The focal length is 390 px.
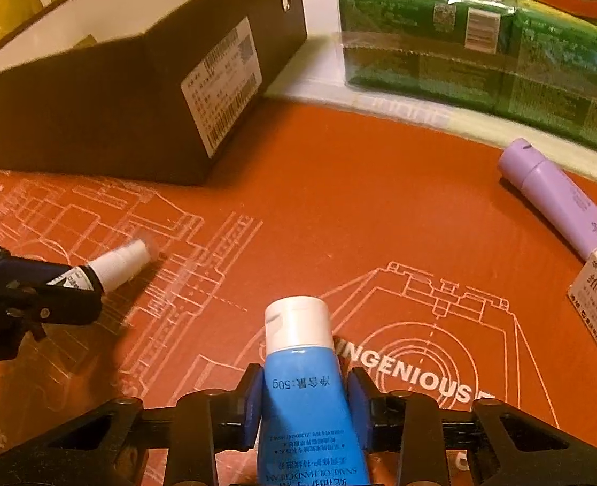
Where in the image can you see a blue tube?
[307,401]

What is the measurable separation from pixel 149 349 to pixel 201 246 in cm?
7.0

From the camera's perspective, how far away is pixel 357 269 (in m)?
0.212

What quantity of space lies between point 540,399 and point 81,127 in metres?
0.333

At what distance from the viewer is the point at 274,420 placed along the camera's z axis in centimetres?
11.8

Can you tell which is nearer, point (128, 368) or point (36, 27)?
point (128, 368)

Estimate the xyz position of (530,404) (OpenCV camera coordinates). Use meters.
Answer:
(0.107, 0.072, 0.150)

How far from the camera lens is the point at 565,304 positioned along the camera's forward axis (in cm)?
17.8

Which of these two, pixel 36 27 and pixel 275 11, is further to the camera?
pixel 36 27

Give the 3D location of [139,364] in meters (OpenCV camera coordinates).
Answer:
(-0.084, 0.062, 0.192)

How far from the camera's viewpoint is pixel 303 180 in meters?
0.262

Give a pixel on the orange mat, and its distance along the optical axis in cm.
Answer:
(361, 209), 23.9 cm

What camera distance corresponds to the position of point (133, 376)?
188 millimetres

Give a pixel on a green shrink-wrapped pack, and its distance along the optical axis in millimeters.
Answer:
[505, 53], 233 millimeters

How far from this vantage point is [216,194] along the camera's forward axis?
0.266 metres

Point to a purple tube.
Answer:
[559,198]

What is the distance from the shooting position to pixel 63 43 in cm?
44.4

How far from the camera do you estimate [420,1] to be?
0.239 meters

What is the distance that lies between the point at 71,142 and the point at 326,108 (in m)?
0.208

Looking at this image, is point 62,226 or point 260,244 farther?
point 62,226

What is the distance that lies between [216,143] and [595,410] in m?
0.288
